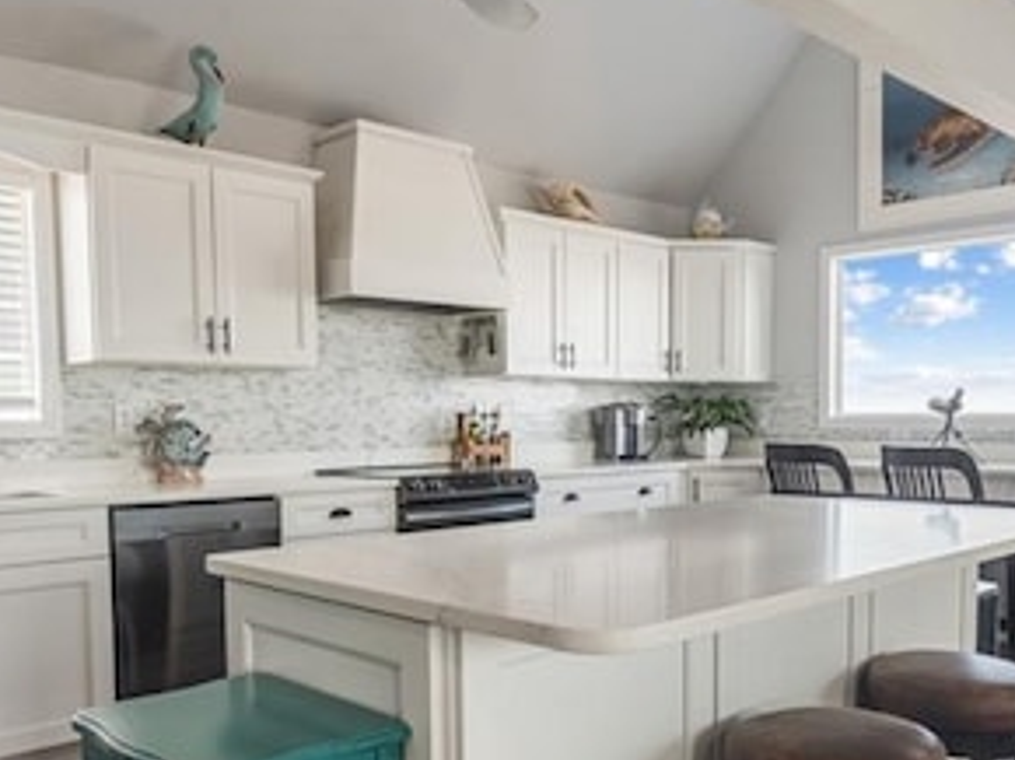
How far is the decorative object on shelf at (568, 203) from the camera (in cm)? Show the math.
Edges: (530, 192), (596, 206)
Actual span ≈ 38.2 cm
Apparent span = √((596 − 530)² + (206 − 192)²) = 67 px
Focal length ≈ 970 px
Distance from the camera = focal length × actual span ÷ apparent span = 970 × 38.2 ÷ 67 = 553.0 cm
